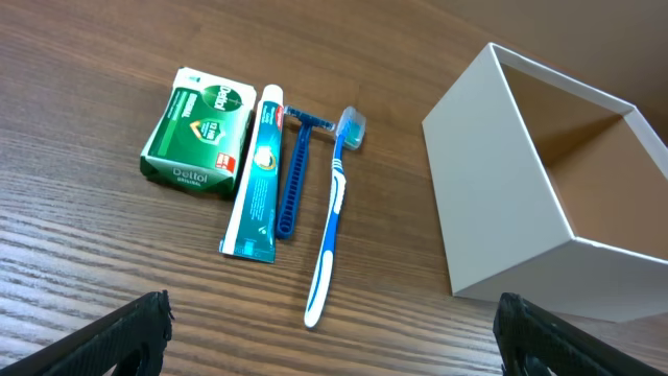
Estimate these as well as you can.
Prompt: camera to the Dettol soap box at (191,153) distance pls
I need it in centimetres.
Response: Close to 20.5 cm.

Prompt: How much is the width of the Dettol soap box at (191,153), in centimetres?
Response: Probably around 5.2 cm.

